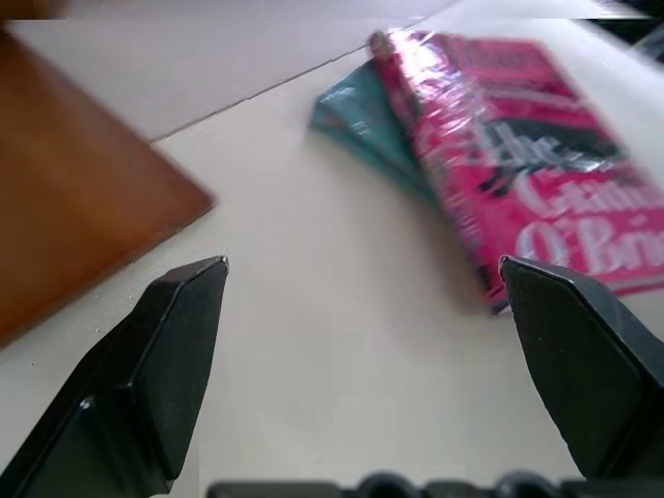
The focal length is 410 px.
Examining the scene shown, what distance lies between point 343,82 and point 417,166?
0.091 metres

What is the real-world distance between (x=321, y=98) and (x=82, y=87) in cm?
16.1

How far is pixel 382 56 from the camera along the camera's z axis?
323 millimetres

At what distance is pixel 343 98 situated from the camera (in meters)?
0.306

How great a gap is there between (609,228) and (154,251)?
272 mm

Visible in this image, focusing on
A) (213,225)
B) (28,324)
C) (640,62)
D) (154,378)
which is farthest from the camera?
(640,62)

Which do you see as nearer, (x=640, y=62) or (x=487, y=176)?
(x=487, y=176)

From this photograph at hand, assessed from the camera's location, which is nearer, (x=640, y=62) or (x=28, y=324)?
(x=28, y=324)

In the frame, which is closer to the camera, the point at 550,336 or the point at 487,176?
the point at 550,336

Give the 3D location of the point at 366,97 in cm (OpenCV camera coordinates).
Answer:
(2.6, -11.8, 31.2)

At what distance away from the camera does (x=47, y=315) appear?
18.0 centimetres

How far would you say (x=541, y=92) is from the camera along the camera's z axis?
31.9cm

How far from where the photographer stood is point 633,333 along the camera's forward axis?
0.208ft

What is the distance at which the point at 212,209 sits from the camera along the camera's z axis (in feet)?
0.783

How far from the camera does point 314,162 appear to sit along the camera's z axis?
28.5 cm

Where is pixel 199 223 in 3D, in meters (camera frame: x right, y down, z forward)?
(-0.075, -0.015, 0.231)

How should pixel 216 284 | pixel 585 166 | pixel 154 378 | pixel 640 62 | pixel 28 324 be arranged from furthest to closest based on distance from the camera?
1. pixel 640 62
2. pixel 585 166
3. pixel 28 324
4. pixel 216 284
5. pixel 154 378

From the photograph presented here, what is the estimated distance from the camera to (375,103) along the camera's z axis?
31.1 centimetres

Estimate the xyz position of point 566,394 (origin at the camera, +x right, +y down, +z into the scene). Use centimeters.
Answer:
(4.3, 2.7, 7.5)

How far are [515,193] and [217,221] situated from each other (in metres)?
0.179

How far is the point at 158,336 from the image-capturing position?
64mm
